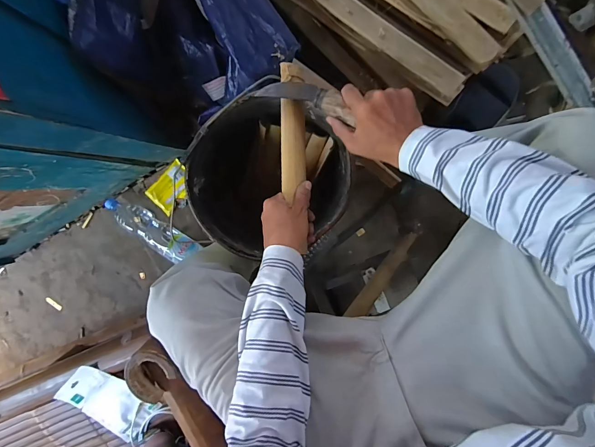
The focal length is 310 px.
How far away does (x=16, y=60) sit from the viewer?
412 millimetres

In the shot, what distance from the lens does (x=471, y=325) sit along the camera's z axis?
1.280 feet

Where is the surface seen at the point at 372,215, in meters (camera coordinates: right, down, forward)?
(0.212, -0.023, 0.902)

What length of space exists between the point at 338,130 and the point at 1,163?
51.7 centimetres

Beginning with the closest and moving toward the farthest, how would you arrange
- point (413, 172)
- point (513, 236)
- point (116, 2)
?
point (513, 236), point (413, 172), point (116, 2)

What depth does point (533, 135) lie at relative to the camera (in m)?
0.386

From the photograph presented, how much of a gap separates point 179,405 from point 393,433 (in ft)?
1.076

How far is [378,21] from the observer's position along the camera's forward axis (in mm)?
608

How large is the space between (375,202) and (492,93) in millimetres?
355

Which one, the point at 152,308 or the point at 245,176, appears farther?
the point at 245,176

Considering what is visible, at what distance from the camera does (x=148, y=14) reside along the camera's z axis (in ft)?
1.962

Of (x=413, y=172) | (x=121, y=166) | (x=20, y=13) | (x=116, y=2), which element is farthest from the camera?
(x=121, y=166)

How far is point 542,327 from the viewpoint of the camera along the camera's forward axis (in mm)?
351

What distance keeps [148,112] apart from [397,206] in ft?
2.219

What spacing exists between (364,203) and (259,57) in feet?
1.593

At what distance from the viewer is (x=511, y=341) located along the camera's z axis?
36.4 centimetres

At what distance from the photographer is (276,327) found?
39.2 centimetres

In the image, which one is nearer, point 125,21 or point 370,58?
point 125,21

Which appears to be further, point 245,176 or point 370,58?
point 245,176

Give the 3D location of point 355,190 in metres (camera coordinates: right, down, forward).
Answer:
(0.160, -0.090, 0.880)

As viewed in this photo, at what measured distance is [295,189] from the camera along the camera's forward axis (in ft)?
1.558

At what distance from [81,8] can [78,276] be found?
776 mm

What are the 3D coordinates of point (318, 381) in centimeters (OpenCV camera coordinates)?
(2.8, 21.7, 42.2)
